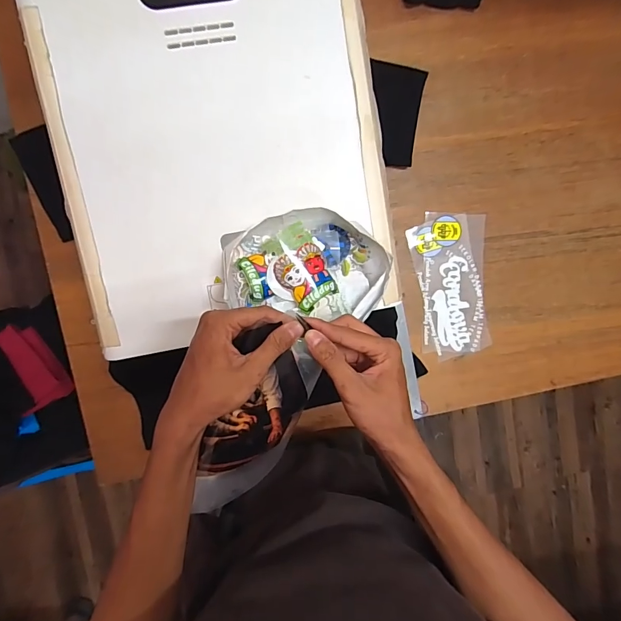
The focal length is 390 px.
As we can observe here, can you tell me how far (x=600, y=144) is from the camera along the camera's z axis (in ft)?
2.373

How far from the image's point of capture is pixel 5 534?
4.704 feet

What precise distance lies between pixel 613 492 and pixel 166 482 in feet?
6.948

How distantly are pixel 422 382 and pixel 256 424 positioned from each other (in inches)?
16.73

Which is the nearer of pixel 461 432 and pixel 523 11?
pixel 523 11

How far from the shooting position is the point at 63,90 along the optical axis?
455 mm

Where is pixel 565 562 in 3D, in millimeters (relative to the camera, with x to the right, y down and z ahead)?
(1109, 1098, 1747)

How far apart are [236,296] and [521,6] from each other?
2.351 feet

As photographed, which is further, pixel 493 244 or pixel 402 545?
pixel 493 244

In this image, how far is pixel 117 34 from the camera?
455 millimetres

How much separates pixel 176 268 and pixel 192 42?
27.2 centimetres

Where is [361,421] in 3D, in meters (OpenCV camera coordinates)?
(0.043, 0.096, 0.340)

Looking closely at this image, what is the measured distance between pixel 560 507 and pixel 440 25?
6.211ft

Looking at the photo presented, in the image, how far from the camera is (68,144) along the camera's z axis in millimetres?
462

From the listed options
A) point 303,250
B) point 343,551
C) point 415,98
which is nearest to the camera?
point 343,551

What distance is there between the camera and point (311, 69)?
0.486 m

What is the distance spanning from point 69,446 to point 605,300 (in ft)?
3.790

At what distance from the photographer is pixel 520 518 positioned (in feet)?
5.557

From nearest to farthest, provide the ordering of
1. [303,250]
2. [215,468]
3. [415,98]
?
1. [215,468]
2. [303,250]
3. [415,98]

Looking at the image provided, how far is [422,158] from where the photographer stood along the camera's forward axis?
27.03 inches

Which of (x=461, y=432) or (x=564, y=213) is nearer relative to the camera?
(x=564, y=213)

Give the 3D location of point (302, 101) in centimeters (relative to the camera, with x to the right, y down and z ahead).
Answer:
(-1.1, -26.0, 48.9)

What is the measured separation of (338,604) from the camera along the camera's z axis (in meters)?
0.278
